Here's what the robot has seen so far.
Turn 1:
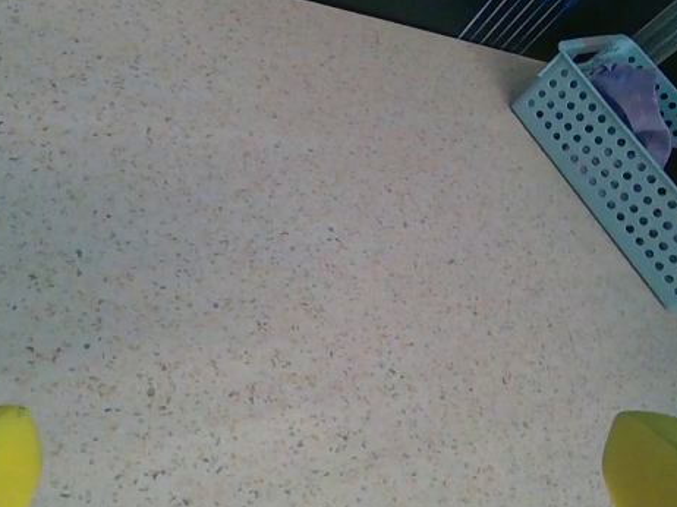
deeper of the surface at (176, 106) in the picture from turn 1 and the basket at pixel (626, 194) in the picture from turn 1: basket at pixel (626, 194) in the picture from turn 1
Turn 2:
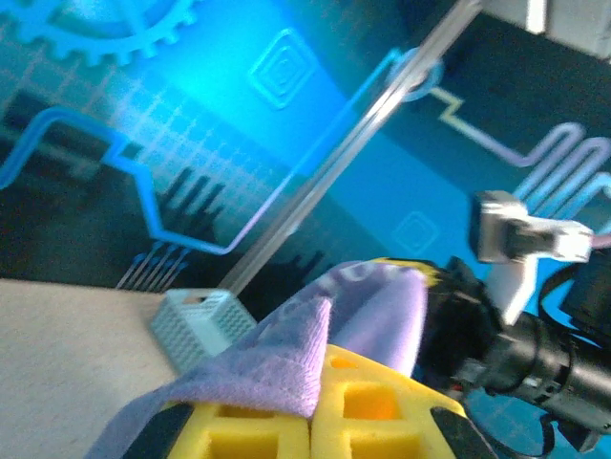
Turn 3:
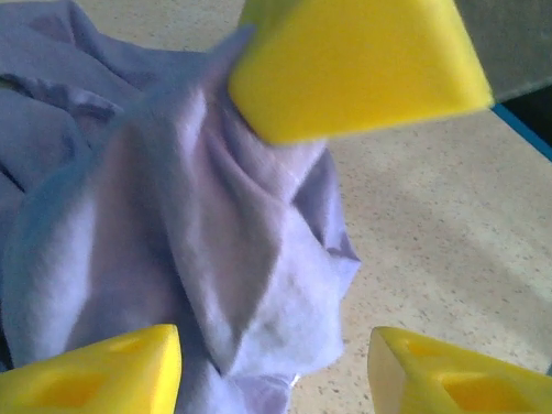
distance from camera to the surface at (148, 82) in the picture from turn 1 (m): 0.381
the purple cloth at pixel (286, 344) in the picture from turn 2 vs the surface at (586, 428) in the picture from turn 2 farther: surface at (586, 428) in the picture from turn 2
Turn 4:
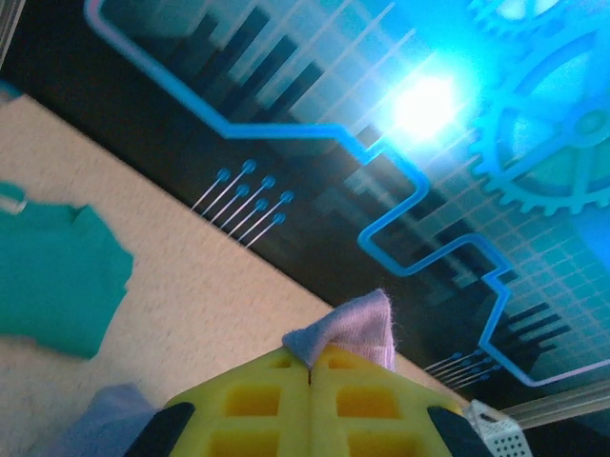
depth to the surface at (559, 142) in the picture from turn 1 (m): 0.593
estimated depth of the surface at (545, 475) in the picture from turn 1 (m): 0.393
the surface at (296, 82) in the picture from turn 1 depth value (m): 0.462
